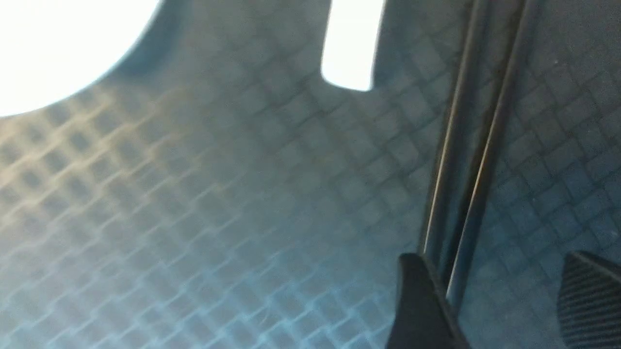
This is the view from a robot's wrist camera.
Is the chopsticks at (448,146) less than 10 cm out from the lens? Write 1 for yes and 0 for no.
0
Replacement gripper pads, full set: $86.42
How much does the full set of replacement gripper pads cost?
The full set costs $86.42.
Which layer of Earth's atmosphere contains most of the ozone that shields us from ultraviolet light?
The stratosphere
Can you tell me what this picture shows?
A close-up of two thin dark sticks lying side by side on a dark woven-patterned surface, with white objects along the top and dark gripper fingers at the bottom.
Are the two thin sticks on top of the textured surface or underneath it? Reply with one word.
Top
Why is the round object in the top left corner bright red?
It isn't red; it's white.
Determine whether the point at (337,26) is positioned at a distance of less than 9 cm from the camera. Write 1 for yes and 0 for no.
0
